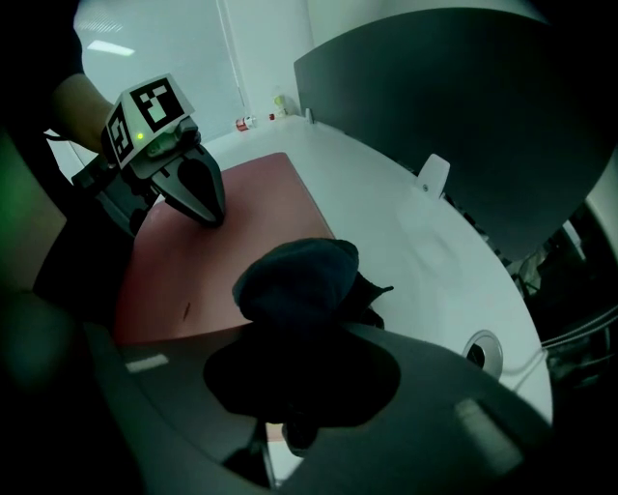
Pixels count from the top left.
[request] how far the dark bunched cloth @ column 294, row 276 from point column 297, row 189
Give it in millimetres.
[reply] Looks like 159 mm.
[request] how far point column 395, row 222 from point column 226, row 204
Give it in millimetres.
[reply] Looks like 249 mm.
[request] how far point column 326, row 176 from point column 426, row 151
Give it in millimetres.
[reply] Looks like 158 mm.
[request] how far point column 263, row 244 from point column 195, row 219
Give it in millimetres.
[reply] Looks like 103 mm.
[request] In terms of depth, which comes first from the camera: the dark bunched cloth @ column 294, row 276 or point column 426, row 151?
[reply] The dark bunched cloth @ column 294, row 276.
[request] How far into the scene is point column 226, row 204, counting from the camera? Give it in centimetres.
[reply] It's about 21.7 cm away.
